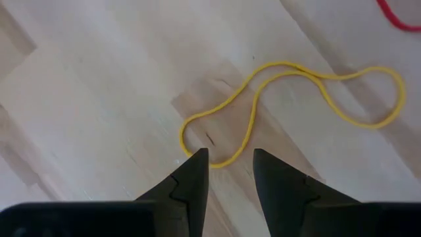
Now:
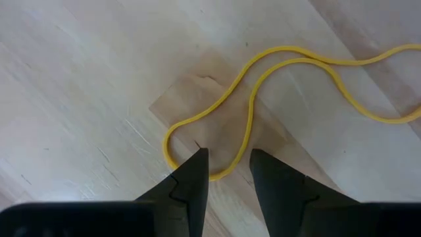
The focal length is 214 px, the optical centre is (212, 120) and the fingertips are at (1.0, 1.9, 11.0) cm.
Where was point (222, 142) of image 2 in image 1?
[227, 135]
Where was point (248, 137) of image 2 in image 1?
[250, 131]
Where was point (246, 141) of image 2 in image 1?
[248, 135]
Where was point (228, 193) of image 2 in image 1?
[230, 179]
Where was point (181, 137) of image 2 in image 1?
[195, 129]
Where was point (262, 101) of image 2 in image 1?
[263, 103]
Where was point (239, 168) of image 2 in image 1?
[241, 158]
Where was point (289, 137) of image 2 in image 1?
[283, 134]
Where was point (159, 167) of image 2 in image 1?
[174, 154]
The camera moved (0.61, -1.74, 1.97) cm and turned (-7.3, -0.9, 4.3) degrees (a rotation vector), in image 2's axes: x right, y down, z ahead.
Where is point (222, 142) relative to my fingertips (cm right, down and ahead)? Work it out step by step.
Match in image 1: (227, 135)
Lens distortion: small
With the camera's turn undone = (227, 135) rotated by (7.3, 0.9, -4.3) degrees = (230, 106)
Disparity in y = 106 - 142 = -36 px
Pixels from centre = 106 - 120 = -14 px
Depth = (focal length * move down - pixels from centre * move ahead) / disparity = (214 * (-1.74) - (-14) * 1.97) / (-36) = (-372.36 - (-27.58)) / (-36) = -344.78 / (-36) = 9.6 cm
Right of the camera = (x - centre x) * depth / focal length = (222 - 212) * 9.6 / 214 = 0.4 cm
Down from the camera = (y - centre y) * depth / focal length = (142 - 120) * 9.6 / 214 = 1.0 cm
Offset = (right, down, depth) - fingertips = (0.4, 1.0, 9.6) - (1.0, 1.9, 11.0) = (-0.6, -0.9, -1.4) cm
Would the fingertips close on that exact spot? maybe
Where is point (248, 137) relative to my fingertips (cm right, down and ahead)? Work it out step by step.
Match in image 1: (250, 131)
Lens distortion: small
With the camera's turn undone = (250, 131) rotated by (7.3, 0.9, -4.3) degrees = (253, 101)
Disparity in y = 101 - 137 = -36 px
Pixels from centre = 101 - 120 = -19 px
Depth = (focal length * move down - pixels from centre * move ahead) / disparity = (214 * (-1.74) - (-19) * 1.97) / (-36) = (-372.36 - (-37.43)) / (-36) = -334.93 / (-36) = 9.3 cm
Right of the camera = (x - centre x) * depth / focal length = (248 - 212) * 9.3 / 214 = 1.6 cm
Down from the camera = (y - centre y) * depth / focal length = (137 - 120) * 9.3 / 214 = 0.7 cm
Offset = (right, down, depth) - fingertips = (1.6, 0.7, 9.3) - (1.0, 1.9, 11.0) = (0.6, -1.2, -1.7) cm
Would the fingertips close on that exact spot? maybe
